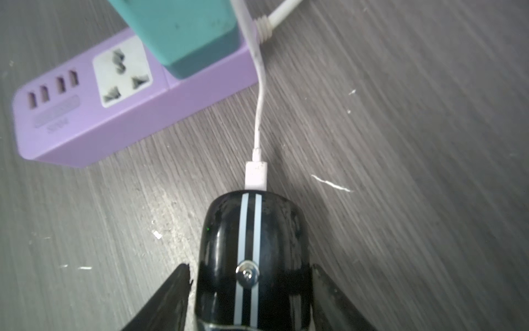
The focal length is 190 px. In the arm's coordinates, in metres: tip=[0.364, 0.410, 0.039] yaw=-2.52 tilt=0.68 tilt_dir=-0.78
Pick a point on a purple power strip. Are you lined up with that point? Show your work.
Purple power strip: pixel (69, 131)
Spot straight below the gripper: (257, 272)
Gap right in the image ≈ -0.110 m
Gap up in the image ≈ 0.070 m
Image right, in the arm's axes = (cos(yaw), sin(yaw)) = (cos(-2.52), sin(-2.52)) = (-0.813, -0.582)
Image up, in the arm's axes = (-sin(yaw), cos(yaw)) = (0.582, -0.813)
Move = gap right × image right + gap up × image up = -0.110 × (-0.813, -0.582) + 0.070 × (0.582, -0.813) = (0.130, 0.007) m
Target = tip + move = (0.364, 0.410) + (0.130, 0.007) = (0.494, 0.417) m
Length of the move = √(0.130² + 0.007²) = 0.130 m
Lined up (within 0.02 m)? 0.130 ≥ 0.02, so no
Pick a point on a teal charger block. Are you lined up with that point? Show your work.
Teal charger block: pixel (188, 31)
Spot straight below the gripper: (257, 272)
Gap right in the image ≈ -0.025 m
Gap up in the image ≈ 0.100 m
Image right, in the arm's axes = (cos(yaw), sin(yaw)) = (cos(-2.52), sin(-2.52)) = (-0.813, -0.582)
Image up, in the arm's axes = (-sin(yaw), cos(yaw)) = (0.582, -0.813)
Move = gap right × image right + gap up × image up = -0.025 × (-0.813, -0.582) + 0.100 × (0.582, -0.813) = (0.079, -0.067) m
Target = tip + move = (0.364, 0.410) + (0.079, -0.067) = (0.443, 0.343) m
Length of the move = √(0.079² + (-0.067)²) = 0.104 m
Lined up (within 0.02 m)? 0.104 ≥ 0.02, so no
